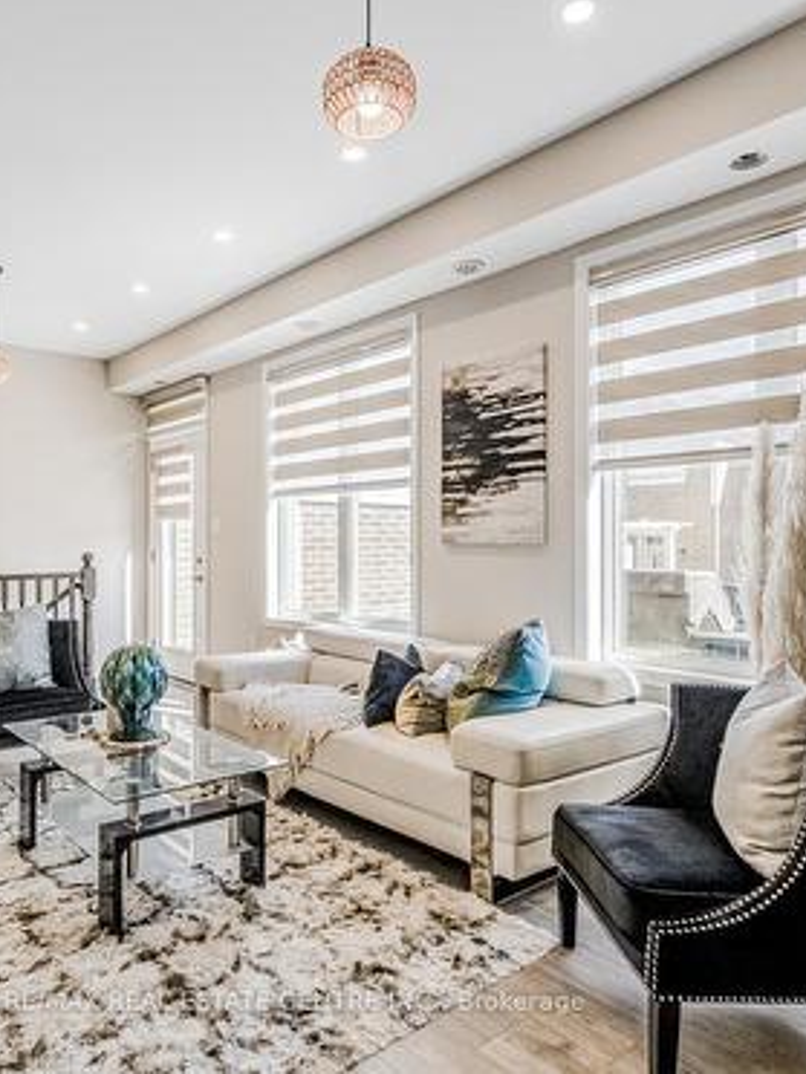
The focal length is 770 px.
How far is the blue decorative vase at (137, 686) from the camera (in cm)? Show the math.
Edges: (133, 643), (133, 742)
Actual size ≈ 38.8 cm
Size in the image = 742 − 643 = 99 px
Distance from the camera = focal length × actual size / size in the image = 770 × 38.8 / 99 = 301.8 cm
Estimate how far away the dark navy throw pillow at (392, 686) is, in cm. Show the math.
Edges: (413, 644), (365, 725)
Actual size ≈ 43.4 cm
Size in the image = √((413 − 365)² + (725 − 644)²) = 94 px
Distance from the camera = focal length × actual size / size in the image = 770 × 43.4 / 94 = 355.5 cm
